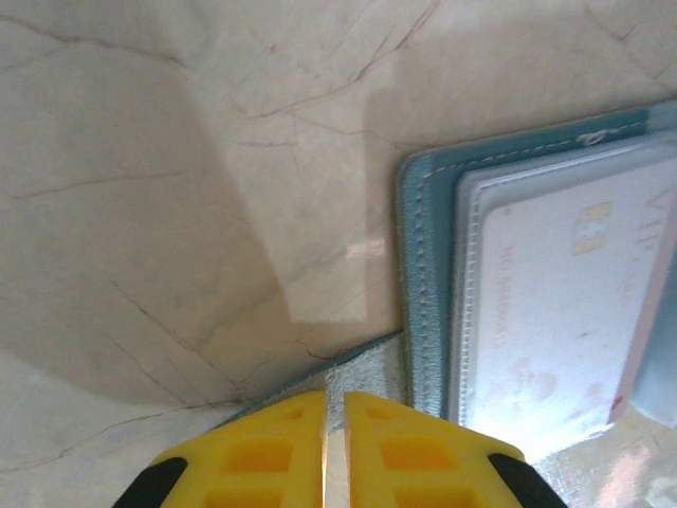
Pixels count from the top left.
**Question:** Which of the point at (x=278, y=180) and the pale credit card at pixel (x=561, y=307) is at the greater distance from the camera?
**Answer:** The pale credit card at pixel (x=561, y=307).

**Question:** I want to know how far the point at (x=185, y=303) is from the camera.
**Answer:** 7.7 centimeters.

**Question:** Estimate the distance that separates the point at (x=185, y=303) and the pale credit card at pixel (x=561, y=307).
**Answer:** 8.3 centimeters.

**Question:** Please report the distance between the lens and the point at (x=40, y=259).
**Answer:** 6.6 centimeters.

**Question:** what's the real distance the point at (x=457, y=57) to the point at (x=589, y=51)
**Answer:** 3.0 centimeters.

**Question:** Let me know the depth of the point at (x=389, y=67).
**Answer:** 7.0 centimeters.

**Question:** the depth at the point at (x=589, y=51)?
**Answer:** 8.1 centimeters.

**Question:** In this photo, does the point at (x=197, y=233) lie less than 4 centimeters from the point the shot was taken from?
**Answer:** No.

